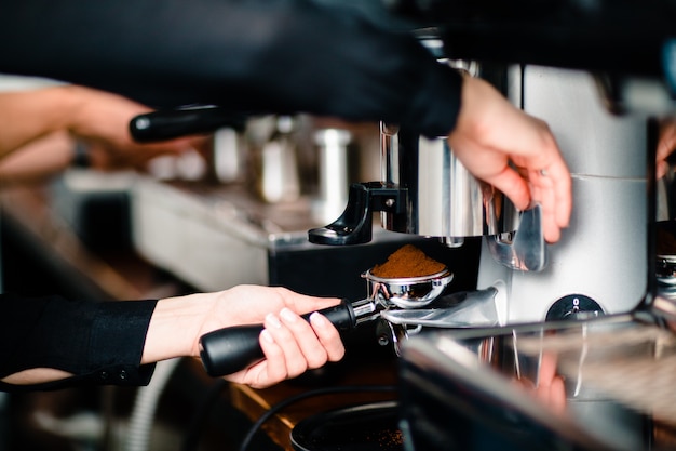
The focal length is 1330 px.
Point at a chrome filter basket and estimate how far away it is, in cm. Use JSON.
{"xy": [407, 289], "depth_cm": 105.5}
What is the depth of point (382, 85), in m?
0.887
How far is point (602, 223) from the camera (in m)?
1.036
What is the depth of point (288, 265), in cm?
138.3
